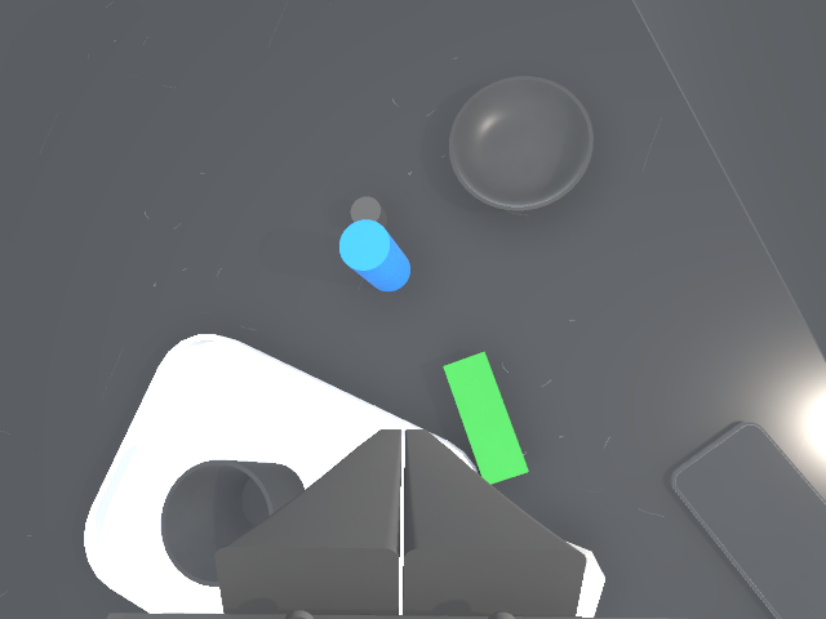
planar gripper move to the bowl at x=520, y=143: 9.1 cm right, 3.2 cm up
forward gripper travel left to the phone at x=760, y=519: 17.0 cm
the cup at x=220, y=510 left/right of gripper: Left
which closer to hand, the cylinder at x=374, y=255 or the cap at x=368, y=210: The cylinder
